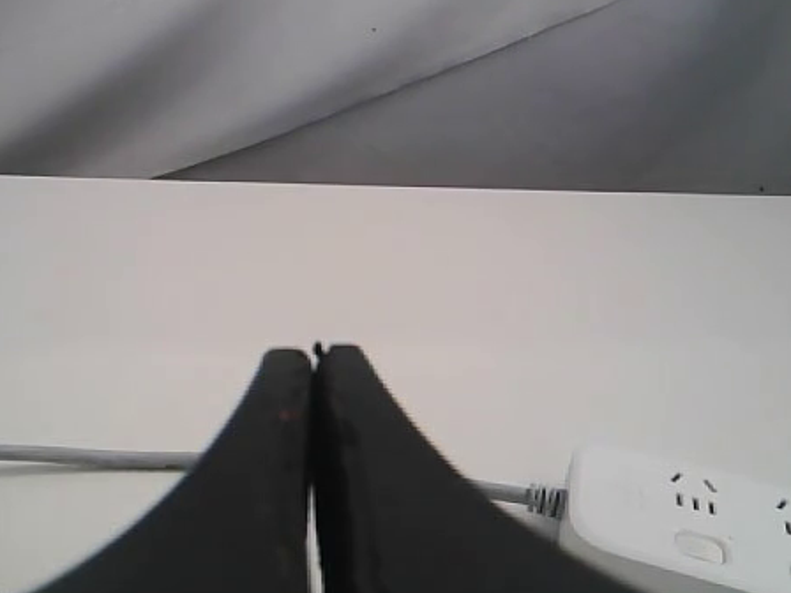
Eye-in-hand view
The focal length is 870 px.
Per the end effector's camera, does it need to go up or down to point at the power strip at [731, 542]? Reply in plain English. I'd say down.
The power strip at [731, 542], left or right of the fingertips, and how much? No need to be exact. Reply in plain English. 17 cm to the right to line up with the power strip at [731, 542].
